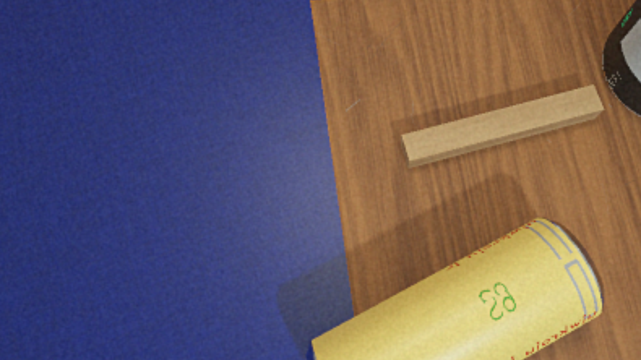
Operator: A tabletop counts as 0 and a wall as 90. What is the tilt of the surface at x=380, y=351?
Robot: 18°
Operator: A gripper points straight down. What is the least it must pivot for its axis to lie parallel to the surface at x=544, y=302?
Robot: 73°
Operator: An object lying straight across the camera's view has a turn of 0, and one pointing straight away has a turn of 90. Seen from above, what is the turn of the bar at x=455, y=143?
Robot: 14°
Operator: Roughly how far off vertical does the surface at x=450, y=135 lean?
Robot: 90°
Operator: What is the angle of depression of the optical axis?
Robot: 74°
